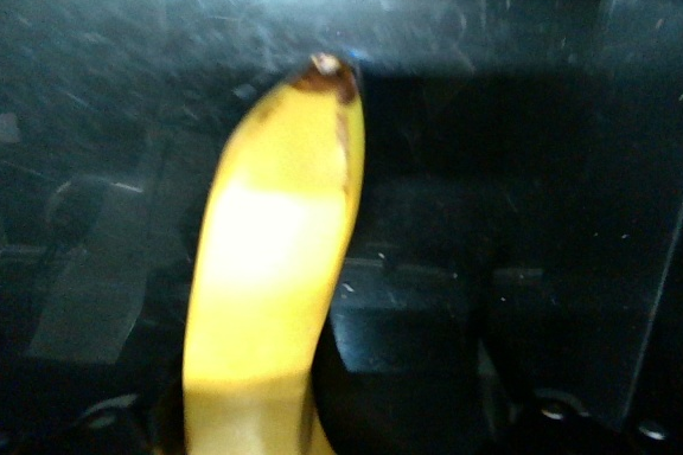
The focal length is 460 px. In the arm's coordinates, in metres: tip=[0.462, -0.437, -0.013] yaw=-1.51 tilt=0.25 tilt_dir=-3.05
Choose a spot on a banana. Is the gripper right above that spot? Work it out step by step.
Banana: pixel (274, 290)
Going straight down, the gripper lands at: (348, 349)
Error right in the picture ≈ -0.015 m
Error up in the picture ≈ 0.049 m
Picture right, in the arm's axes = (cos(yaw), sin(yaw)) = (cos(-1.51), sin(-1.51)) = (0.061, -0.998)
Picture up, in the arm's axes = (-sin(yaw), cos(yaw)) = (0.998, 0.061)
Move = error right × picture right + error up × picture up = -0.015 × (0.061, -0.998) + 0.049 × (0.998, 0.061) = (0.048, 0.018) m
Target = tip + move = (0.462, -0.437) + (0.048, 0.018) = (0.510, -0.419) m
Distance to move = √(0.048² + 0.018²) = 0.051 m
Lined up (within 0.02 m)? 0.051 ≥ 0.02, so no
